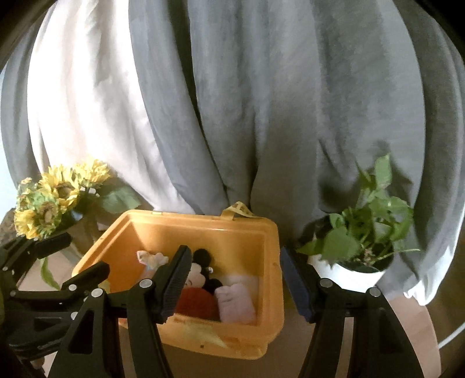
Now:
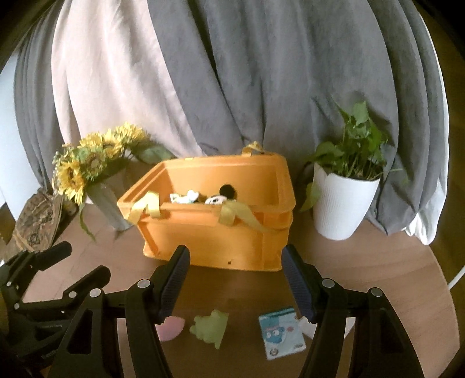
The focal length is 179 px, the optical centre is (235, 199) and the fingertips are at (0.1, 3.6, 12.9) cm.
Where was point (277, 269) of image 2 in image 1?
[256, 358]
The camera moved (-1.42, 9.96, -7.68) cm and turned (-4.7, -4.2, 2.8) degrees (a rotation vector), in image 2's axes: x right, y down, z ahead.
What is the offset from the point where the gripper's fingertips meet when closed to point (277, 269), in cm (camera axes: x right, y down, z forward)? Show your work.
Same point in image 1: (256, 358)
Lens distortion: too large to triangulate
Depth by eye: about 28.3 cm
Right of the camera: about 7.1 cm
Down from the camera: about 11.9 cm
From the fingertips = (right, down, depth) - fingertips = (7.1, 11.9, 28.3) - (0.1, 3.6, 12.9) = (7.0, 8.3, 15.4) cm
Would the fingertips close on that exact spot? no
